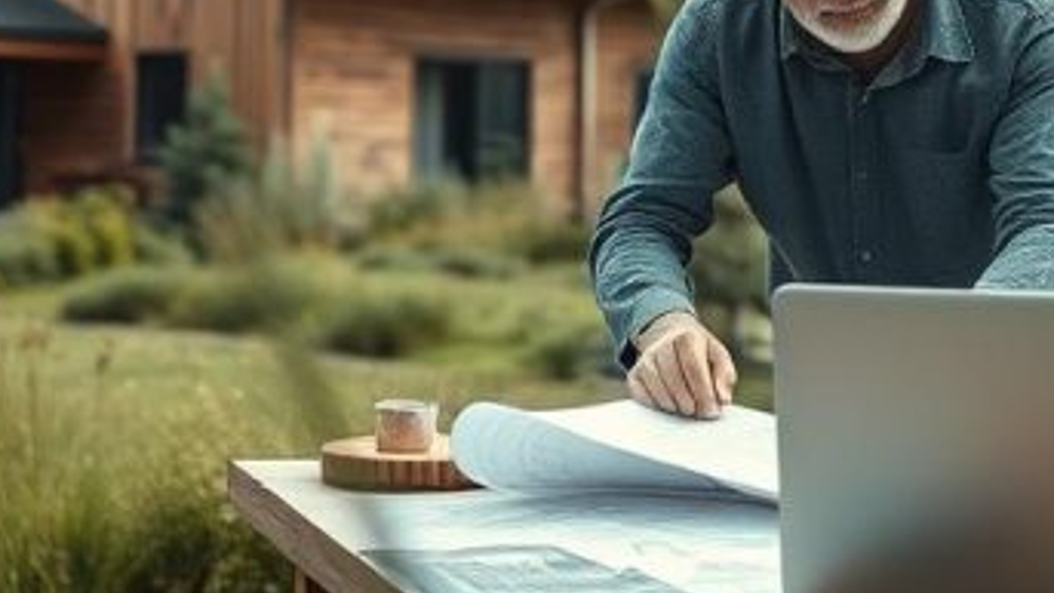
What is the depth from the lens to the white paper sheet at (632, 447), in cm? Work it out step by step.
Edge pixels: (449, 443), (778, 455)
True size across the view ≈ 35.1 cm
Size in the image = √((778 − 449)² + (455 − 443)²) = 329 px
Focal length ≈ 2660 px
Depth = focal length × true size / size in the image = 2660 × 35.1 / 329 = 283.8 cm
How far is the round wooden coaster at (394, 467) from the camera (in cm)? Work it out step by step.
Edge pixels: (317, 463), (456, 464)
True size across the view ≈ 15.7 cm
Size in the image = √((456 − 317)² + (464 − 463)²) = 139 px
Depth = focal length × true size / size in the image = 2660 × 15.7 / 139 = 300.4 cm
